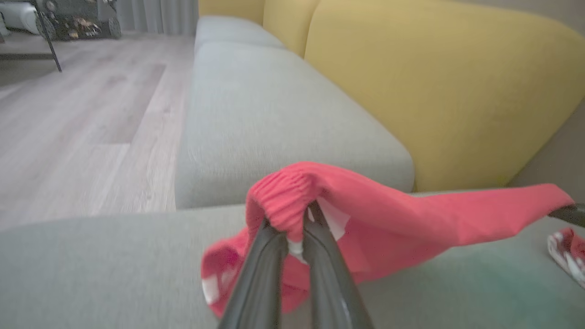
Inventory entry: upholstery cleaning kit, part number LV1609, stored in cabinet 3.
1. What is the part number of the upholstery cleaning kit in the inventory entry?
LV1609
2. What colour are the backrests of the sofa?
The backrests of the sofa are yellow.
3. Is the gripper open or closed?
Closed, pinching some fabric
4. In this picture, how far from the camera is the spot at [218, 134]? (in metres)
0.458
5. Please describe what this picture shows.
A gripper holds a pinkish-red piece of fabric above a grey sofa seat with yellow backrests, with a pale wood-look floor to the left.
